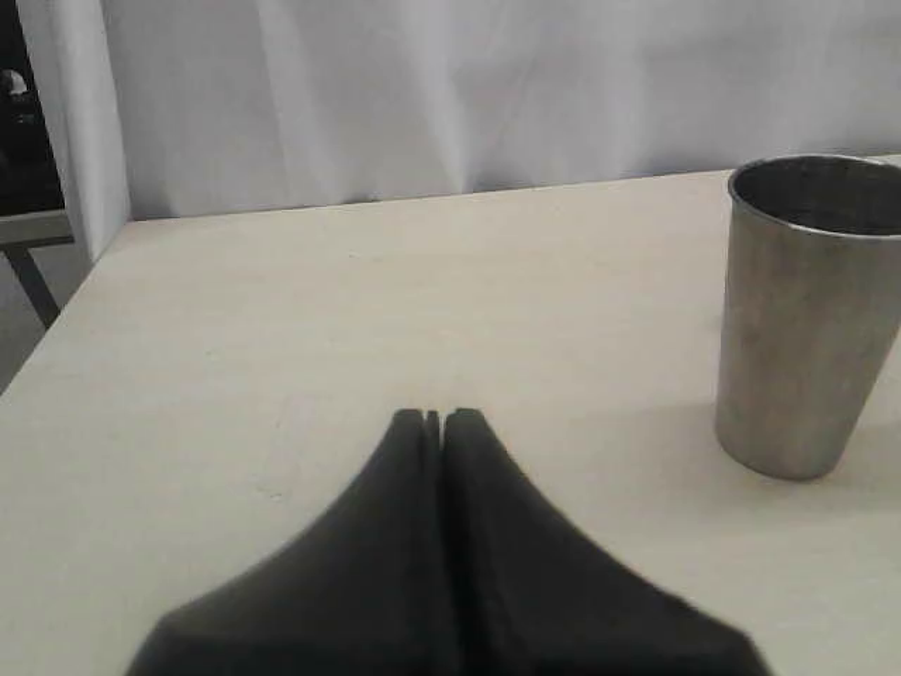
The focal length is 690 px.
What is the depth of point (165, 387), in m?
0.456
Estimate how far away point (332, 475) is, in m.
0.377
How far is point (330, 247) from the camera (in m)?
0.613
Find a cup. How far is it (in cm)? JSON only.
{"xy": [810, 314], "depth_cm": 29.7}
